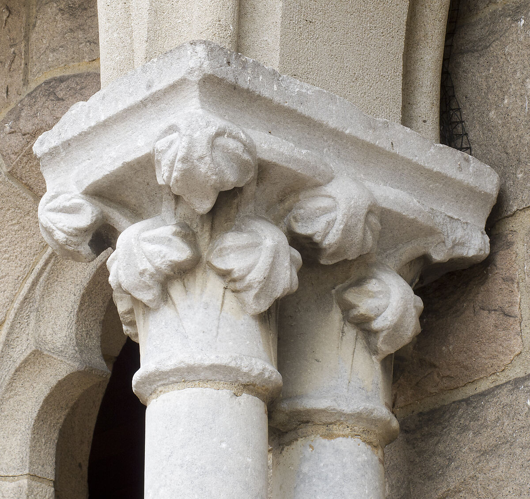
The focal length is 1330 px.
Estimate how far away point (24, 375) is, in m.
1.957
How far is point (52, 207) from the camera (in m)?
1.622
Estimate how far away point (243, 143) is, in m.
1.525
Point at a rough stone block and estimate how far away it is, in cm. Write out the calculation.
Pixel: (465, 326)
Opposite edges: (403, 405), (516, 234)
Size in the image = √((516 − 403)² + (405 − 234)²) = 205 px
True size ≈ 27.9 cm
Depth = focal length × true size ÷ size in the image = 1330 × 27.9 ÷ 205 = 181.0 cm
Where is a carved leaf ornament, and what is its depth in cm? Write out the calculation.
Pixel: (204, 159)
Opposite edges: (157, 173), (254, 146)
Size in the image = √((254 − 157)² + (173 − 146)²) = 101 px
True size ≈ 11.5 cm
Depth = focal length × true size ÷ size in the image = 1330 × 11.5 ÷ 101 = 151.4 cm
